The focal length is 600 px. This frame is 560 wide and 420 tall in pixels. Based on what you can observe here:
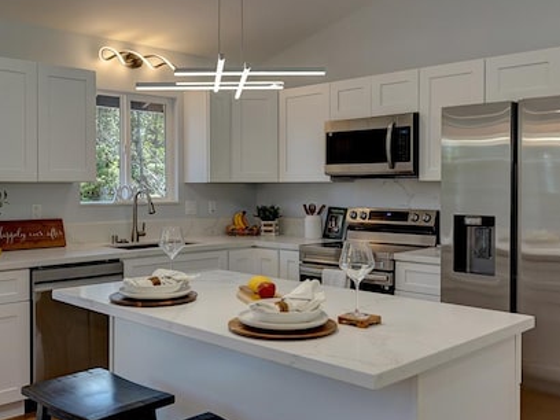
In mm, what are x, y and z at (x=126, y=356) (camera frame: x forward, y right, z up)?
(2592, -659, -628)

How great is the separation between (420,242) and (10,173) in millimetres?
2806

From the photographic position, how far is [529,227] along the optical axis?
309 centimetres

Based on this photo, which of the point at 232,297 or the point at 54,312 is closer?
the point at 232,297

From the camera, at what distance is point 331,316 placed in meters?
2.03

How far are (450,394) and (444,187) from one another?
1.84 meters

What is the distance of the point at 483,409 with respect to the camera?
74.6 inches

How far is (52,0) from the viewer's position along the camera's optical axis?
3777mm

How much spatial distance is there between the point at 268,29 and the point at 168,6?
0.97 meters

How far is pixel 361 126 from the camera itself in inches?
169

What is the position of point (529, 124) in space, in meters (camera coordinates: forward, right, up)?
(3.08, 1.26, 0.44)

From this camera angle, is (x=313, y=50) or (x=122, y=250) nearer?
(x=122, y=250)

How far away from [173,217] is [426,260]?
7.33ft

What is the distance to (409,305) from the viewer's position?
2.20 metres

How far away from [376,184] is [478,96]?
4.05 ft

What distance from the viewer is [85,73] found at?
4054 mm

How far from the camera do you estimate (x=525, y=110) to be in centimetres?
309

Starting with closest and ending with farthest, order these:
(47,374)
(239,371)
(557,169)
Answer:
(239,371) → (557,169) → (47,374)

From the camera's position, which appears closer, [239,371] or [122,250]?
[239,371]

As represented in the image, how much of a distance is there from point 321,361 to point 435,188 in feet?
10.1

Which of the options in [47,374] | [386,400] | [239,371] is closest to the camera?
[386,400]

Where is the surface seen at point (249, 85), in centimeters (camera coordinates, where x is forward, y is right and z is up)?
(257, -13, 54)

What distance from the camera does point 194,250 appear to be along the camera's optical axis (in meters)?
4.36
